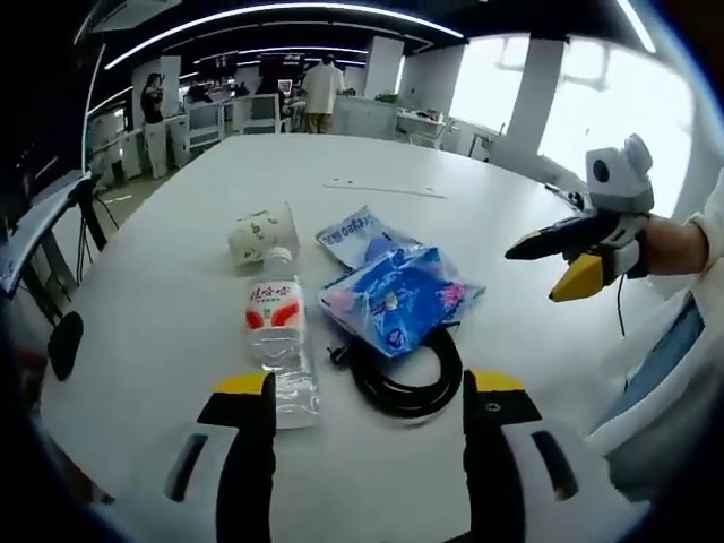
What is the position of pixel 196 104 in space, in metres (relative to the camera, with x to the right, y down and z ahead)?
(-1.937, -1.831, 1.634)

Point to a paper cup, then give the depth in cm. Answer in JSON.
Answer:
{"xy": [259, 234], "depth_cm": 24.6}

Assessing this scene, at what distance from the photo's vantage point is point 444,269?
0.27 metres

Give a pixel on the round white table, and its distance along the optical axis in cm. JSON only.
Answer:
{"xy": [170, 260], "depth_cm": 25.2}

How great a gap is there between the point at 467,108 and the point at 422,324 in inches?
170.23

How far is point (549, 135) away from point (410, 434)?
3.09m

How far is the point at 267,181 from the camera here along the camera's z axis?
1.539 ft

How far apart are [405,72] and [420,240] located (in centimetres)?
647.1

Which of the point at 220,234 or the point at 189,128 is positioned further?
the point at 189,128

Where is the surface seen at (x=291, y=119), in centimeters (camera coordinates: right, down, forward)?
(-97.4, -185.3, 242.8)

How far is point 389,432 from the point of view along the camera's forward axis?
16.1cm

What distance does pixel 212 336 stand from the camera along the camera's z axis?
194 mm

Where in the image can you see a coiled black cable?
[402,379]

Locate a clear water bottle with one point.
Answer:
[275, 339]

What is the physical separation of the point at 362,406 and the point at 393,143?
3.429 feet

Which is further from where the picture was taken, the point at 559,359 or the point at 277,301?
the point at 559,359

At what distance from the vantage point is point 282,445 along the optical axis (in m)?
0.14

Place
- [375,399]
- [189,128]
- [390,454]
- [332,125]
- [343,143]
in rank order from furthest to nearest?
[189,128] > [332,125] > [343,143] > [375,399] > [390,454]

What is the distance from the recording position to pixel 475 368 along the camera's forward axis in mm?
218

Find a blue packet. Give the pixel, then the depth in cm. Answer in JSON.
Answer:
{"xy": [393, 298], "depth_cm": 23.0}

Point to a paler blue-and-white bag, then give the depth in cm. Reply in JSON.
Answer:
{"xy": [353, 234], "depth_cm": 33.9}

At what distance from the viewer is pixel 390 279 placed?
227mm

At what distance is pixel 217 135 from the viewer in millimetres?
2052
